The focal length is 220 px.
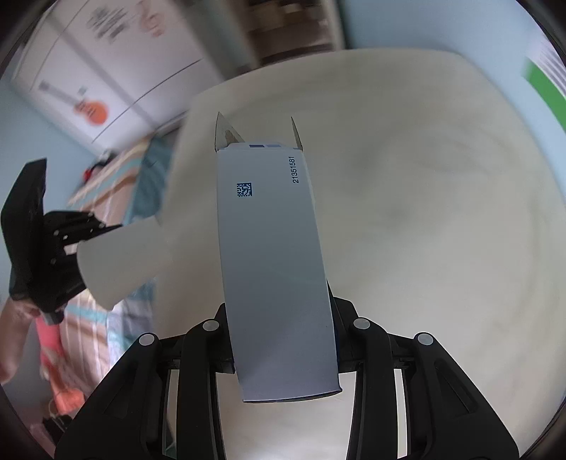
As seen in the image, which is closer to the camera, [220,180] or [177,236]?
[220,180]

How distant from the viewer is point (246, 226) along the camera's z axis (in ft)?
0.285

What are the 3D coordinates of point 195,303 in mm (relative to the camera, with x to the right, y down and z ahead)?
(-108, 86, 232)

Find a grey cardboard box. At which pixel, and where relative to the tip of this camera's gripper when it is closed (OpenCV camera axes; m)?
(272,248), offset (-0.006, -0.030, -0.044)

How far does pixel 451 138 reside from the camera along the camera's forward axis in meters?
0.204

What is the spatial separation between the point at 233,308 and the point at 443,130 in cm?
31.2

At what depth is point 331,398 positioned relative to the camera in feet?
0.525

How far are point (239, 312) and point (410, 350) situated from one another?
0.068 meters

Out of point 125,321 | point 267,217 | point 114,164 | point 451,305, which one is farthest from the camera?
point 114,164

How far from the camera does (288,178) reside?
9.7cm

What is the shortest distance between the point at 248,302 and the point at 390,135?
256 millimetres

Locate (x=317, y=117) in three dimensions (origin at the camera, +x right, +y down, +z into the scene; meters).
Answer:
(0.043, -0.158, 0.270)

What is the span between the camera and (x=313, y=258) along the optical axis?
86 mm

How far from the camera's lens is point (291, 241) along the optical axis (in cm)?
8.7

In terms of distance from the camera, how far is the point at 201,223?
0.875 ft

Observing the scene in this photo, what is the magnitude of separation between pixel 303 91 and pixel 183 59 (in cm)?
154.4

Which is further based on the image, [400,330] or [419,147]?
[419,147]

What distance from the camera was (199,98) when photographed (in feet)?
1.289
